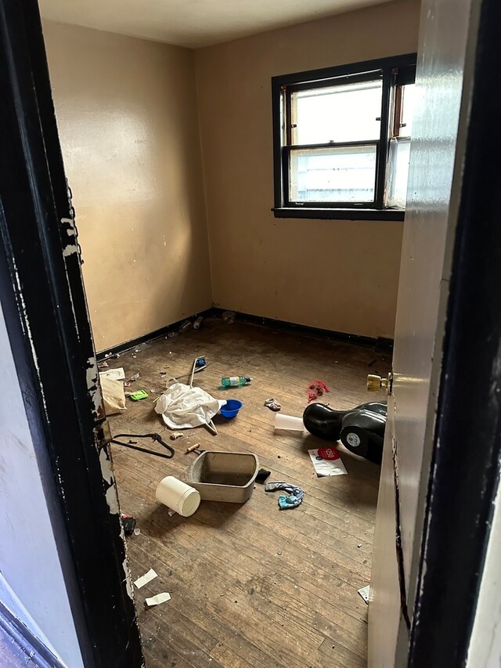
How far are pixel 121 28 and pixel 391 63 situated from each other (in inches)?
76.3

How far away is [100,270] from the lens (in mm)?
3643

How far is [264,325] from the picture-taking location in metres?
4.41

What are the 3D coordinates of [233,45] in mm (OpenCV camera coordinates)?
(-140, -2394, 3760)

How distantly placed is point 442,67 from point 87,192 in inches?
134

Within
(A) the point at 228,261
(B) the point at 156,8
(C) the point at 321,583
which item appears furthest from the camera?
(A) the point at 228,261

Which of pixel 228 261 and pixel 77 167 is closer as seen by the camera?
pixel 77 167

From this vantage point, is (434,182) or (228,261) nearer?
(434,182)

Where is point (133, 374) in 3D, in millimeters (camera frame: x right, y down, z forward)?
(-905, 315, 3506)

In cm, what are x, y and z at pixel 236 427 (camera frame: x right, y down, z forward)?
(-9, 57, 273)

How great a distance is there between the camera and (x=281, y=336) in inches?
163

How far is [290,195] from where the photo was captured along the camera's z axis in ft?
12.9

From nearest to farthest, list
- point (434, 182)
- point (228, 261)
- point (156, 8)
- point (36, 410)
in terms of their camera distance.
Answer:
point (434, 182) → point (36, 410) → point (156, 8) → point (228, 261)

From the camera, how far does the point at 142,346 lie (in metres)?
4.02

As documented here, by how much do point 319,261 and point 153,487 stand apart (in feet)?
7.80

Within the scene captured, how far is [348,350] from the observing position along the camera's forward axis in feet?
12.4

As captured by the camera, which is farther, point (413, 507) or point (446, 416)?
point (413, 507)

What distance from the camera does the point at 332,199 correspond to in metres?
3.67

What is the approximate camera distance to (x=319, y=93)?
3508 millimetres

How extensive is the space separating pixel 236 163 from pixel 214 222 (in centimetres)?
61

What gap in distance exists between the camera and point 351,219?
356 centimetres

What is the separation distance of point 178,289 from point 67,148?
5.04 ft

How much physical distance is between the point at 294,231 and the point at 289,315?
0.78 meters
